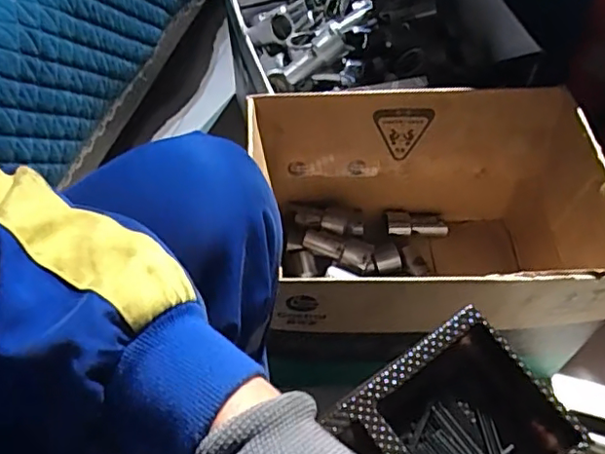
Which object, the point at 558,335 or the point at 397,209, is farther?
the point at 397,209

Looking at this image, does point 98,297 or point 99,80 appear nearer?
point 98,297

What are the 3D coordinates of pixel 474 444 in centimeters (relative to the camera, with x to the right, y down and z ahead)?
(11.5, 14.6, 39.3)

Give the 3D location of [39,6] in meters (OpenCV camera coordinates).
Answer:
(-0.282, -0.236, 0.622)

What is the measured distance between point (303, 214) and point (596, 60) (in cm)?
43.5

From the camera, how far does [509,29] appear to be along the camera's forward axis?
76.7 centimetres

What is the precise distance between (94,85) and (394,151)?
1.284 feet

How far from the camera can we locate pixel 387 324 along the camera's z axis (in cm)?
59.5

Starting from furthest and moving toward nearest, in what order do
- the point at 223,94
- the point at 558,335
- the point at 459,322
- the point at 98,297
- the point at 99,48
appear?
the point at 223,94 > the point at 99,48 > the point at 558,335 > the point at 459,322 > the point at 98,297

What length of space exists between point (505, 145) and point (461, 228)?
8.25 inches

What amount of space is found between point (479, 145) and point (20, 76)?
0.521m

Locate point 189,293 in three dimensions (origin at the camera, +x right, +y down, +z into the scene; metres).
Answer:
(-0.050, 0.029, 0.257)

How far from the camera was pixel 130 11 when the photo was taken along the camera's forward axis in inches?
29.84

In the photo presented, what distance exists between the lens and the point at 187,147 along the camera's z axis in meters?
0.366

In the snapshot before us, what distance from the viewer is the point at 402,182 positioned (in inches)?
30.72

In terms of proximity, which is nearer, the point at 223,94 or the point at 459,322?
the point at 459,322

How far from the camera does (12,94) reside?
1.991 ft

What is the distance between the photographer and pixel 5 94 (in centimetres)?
59.9

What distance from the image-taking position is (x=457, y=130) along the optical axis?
0.687 metres

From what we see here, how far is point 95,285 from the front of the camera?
24.1 cm

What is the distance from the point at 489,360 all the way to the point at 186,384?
10.37 inches

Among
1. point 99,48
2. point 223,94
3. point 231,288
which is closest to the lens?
point 231,288

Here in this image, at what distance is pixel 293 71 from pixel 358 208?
0.212 m
